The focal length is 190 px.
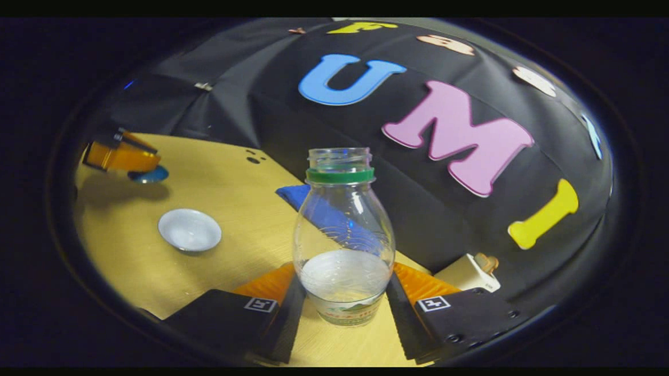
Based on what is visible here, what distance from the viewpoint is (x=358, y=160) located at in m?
0.092

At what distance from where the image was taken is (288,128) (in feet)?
2.084

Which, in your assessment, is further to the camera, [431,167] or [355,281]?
[431,167]

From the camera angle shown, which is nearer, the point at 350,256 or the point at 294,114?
the point at 350,256

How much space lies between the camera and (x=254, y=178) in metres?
0.519

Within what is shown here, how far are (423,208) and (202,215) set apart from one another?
56.6cm

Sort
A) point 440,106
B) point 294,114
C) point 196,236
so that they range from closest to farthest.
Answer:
1. point 196,236
2. point 440,106
3. point 294,114

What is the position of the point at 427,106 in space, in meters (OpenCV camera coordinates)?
(0.275, -0.287, 0.445)

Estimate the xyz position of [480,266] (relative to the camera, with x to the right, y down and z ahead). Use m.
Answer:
(0.452, 0.272, 0.374)

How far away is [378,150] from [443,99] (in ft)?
0.947

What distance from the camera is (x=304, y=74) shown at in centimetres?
50.4

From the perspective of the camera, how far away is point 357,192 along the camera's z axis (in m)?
0.096

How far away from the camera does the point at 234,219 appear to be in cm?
32.9

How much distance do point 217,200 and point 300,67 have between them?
540 mm

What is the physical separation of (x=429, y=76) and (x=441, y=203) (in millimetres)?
471

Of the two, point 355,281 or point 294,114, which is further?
point 294,114

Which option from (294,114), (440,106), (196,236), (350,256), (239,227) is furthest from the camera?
(294,114)

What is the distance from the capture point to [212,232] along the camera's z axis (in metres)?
0.229

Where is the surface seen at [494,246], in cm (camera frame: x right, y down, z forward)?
(54.4, 21.9, 40.4)

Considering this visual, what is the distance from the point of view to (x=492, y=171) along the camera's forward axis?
392 mm

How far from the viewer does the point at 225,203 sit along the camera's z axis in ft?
1.151

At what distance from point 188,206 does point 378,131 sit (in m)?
0.551

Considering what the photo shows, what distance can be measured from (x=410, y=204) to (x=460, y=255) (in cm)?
28.8
